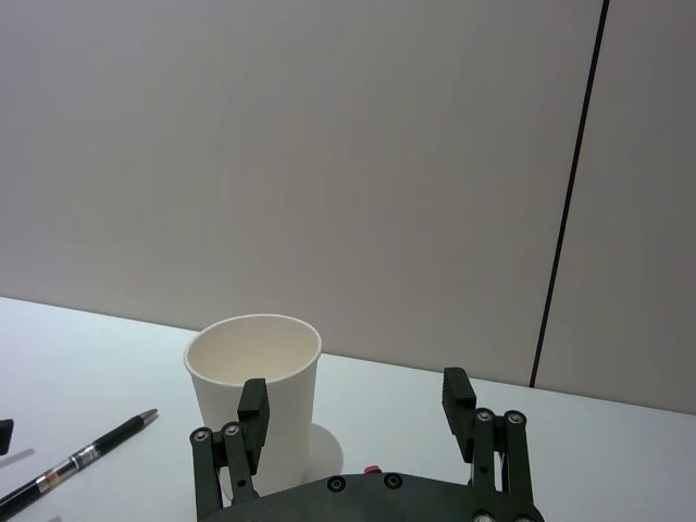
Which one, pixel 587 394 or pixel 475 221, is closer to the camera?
pixel 475 221

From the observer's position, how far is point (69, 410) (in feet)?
1.266

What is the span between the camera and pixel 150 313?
526mm

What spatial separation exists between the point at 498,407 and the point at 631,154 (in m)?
0.240

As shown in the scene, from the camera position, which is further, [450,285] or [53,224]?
[53,224]

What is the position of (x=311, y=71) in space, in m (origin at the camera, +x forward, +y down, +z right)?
(0.369, -0.165, -0.029)

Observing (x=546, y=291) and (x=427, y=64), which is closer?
(x=427, y=64)

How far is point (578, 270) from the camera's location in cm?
36.8

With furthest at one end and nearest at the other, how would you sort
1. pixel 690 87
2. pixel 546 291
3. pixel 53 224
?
pixel 53 224 → pixel 546 291 → pixel 690 87

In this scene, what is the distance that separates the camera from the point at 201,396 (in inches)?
10.13

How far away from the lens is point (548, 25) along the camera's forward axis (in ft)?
1.014

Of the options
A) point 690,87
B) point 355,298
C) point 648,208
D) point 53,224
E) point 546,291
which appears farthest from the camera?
point 53,224

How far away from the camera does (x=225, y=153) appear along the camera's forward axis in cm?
42.1

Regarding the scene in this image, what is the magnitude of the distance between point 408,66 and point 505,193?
13.2cm

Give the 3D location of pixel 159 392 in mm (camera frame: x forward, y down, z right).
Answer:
(409, 125, -179)

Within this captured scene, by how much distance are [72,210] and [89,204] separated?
29 mm

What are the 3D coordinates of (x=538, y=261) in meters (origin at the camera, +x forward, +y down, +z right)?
(0.375, 0.000, 0.170)

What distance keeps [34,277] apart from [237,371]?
418mm

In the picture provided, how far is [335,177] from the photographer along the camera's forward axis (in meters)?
0.398

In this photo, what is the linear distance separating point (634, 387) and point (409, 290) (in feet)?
0.738

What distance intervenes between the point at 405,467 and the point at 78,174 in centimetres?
45.8

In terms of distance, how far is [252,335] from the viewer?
31.7cm

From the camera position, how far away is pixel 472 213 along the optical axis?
375 millimetres
